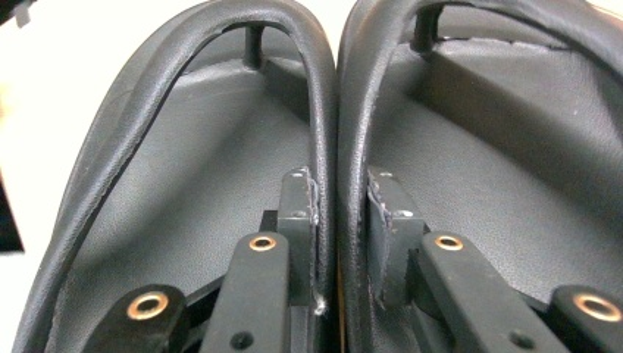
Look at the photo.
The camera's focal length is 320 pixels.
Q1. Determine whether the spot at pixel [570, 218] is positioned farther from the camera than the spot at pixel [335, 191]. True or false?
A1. true

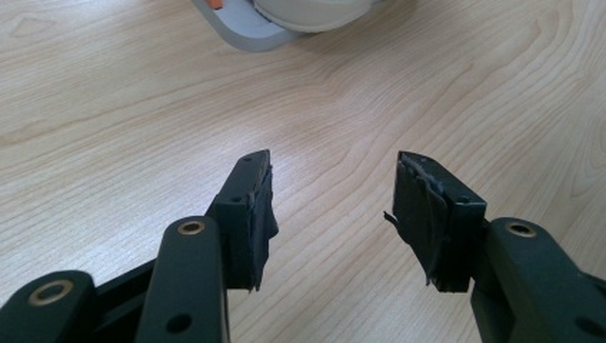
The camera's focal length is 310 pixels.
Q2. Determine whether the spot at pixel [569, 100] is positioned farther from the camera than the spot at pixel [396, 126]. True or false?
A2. true

